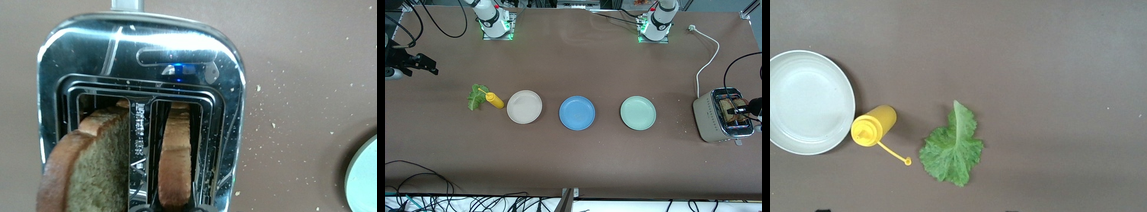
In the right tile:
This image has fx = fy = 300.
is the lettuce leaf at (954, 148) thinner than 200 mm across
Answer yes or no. Yes
